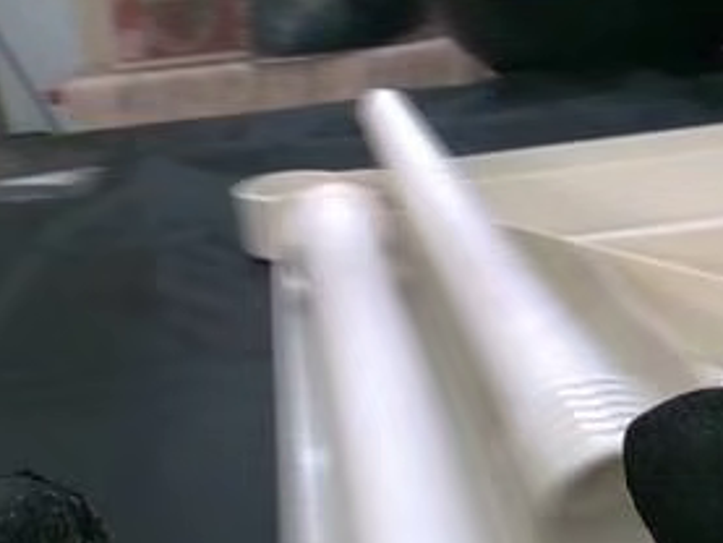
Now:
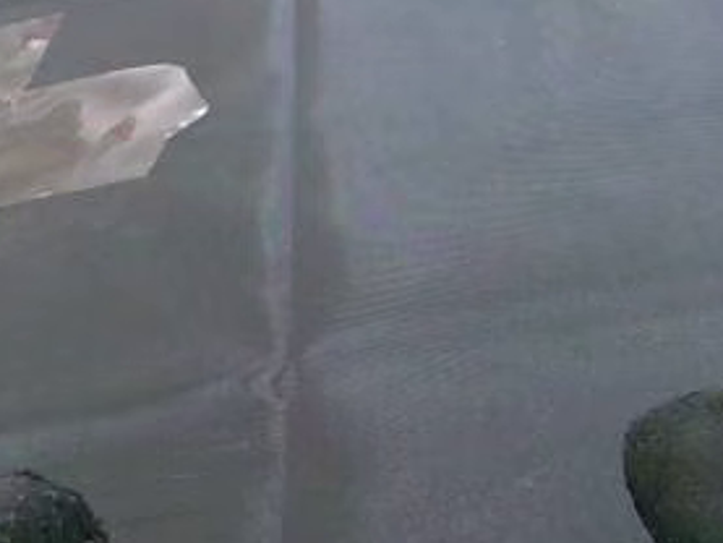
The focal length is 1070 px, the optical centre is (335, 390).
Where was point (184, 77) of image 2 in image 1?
out of view
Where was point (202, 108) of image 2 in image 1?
out of view
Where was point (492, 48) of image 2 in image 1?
out of view
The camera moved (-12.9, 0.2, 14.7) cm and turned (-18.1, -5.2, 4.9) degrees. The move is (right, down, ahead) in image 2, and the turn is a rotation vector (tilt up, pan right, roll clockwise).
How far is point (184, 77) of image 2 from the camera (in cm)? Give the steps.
In image 1: out of view, so can't triangulate
Depth ≈ 27.6 cm
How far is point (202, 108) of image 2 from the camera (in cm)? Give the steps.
In image 1: out of view, so can't triangulate
Depth ≈ 26.0 cm
